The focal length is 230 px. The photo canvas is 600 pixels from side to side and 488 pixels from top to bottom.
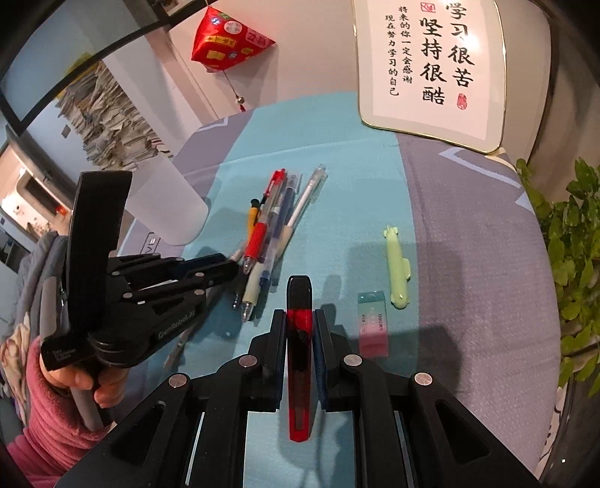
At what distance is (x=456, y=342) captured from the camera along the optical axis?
13.0cm

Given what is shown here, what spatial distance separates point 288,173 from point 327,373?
9.34 inches

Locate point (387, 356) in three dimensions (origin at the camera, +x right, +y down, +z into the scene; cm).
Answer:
(6.2, 6.9, 14.1)

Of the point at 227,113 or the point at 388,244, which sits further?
the point at 227,113

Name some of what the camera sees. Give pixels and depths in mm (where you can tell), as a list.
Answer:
- green plant (577,244)
- eraser (372,323): 149 mm
- green whale-shaped highlighter (397,267): 163 mm
- framed calligraphy sign (432,63)

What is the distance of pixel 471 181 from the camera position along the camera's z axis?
0.184 m

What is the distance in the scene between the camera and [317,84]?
0.501 meters

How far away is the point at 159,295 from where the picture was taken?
0.133 metres

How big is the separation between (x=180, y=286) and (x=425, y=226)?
203mm

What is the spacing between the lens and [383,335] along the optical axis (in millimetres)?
142

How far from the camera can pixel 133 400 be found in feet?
0.574

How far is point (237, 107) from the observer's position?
2.011ft

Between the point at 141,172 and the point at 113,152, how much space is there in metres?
1.271

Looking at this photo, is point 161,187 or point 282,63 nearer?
point 161,187

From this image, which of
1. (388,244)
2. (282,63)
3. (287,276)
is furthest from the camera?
(282,63)

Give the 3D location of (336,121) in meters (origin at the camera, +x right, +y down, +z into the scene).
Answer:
(0.056, -0.197, 0.294)

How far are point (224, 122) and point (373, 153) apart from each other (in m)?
0.347

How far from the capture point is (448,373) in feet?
0.398
